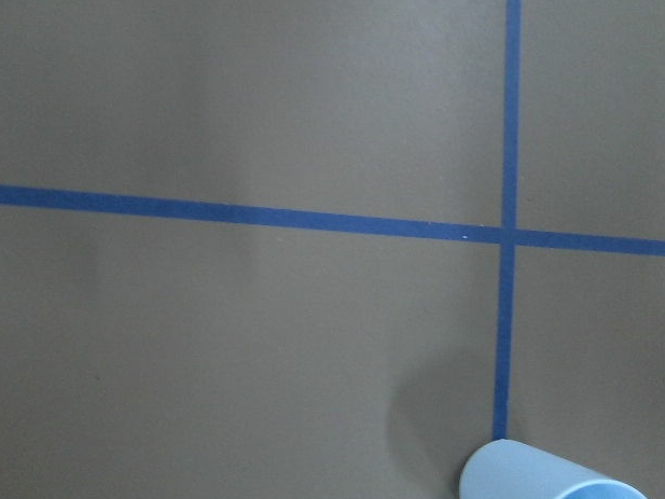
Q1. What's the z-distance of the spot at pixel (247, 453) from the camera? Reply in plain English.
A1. The depth is 12 inches.

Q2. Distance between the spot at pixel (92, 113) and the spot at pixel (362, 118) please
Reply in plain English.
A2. Best guess: 6 inches.

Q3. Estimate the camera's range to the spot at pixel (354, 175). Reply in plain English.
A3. 12 inches, roughly.

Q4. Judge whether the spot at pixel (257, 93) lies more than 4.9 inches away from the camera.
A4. Yes

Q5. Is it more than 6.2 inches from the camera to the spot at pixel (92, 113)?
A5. Yes

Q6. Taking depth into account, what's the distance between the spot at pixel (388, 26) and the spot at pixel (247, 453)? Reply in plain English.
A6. Best guess: 10 inches.

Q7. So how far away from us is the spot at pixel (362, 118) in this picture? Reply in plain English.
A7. Roughly 12 inches from the viewpoint.

